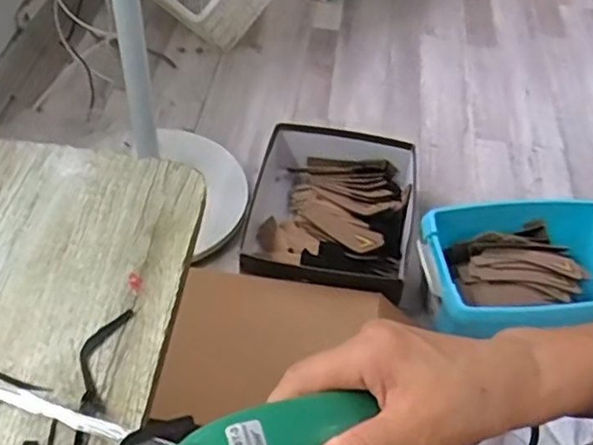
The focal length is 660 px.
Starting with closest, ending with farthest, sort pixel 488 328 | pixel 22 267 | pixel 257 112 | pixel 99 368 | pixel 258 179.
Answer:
pixel 99 368
pixel 22 267
pixel 488 328
pixel 258 179
pixel 257 112

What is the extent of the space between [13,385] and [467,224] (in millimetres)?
813

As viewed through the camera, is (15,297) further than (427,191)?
No

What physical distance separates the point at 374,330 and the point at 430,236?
74.8cm

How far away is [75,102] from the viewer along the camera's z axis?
142.7 cm

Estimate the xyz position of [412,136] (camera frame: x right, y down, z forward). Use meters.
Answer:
(0.264, -0.195, 1.476)

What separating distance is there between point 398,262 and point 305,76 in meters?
0.625

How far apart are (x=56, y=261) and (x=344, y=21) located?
1471 mm

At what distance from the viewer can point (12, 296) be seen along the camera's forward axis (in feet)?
1.612

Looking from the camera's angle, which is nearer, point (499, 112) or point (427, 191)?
point (427, 191)

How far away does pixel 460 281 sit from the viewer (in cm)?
106.5

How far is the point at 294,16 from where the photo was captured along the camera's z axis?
5.875 ft

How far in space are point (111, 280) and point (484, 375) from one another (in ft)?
0.996

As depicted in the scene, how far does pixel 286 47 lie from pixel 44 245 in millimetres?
1273

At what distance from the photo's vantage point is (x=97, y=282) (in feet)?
1.647

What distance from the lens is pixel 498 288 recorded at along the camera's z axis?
1045 mm

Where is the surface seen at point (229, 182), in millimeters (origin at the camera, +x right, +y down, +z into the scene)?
(-126, -76, 1261)

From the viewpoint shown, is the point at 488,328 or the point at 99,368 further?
the point at 488,328

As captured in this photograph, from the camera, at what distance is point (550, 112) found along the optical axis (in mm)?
1513

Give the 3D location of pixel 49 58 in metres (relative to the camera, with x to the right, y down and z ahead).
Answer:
(-0.574, -0.383, 1.568)

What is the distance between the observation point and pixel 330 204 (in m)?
1.238

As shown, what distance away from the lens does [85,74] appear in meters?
1.499

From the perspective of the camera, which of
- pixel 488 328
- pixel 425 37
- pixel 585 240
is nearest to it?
pixel 488 328
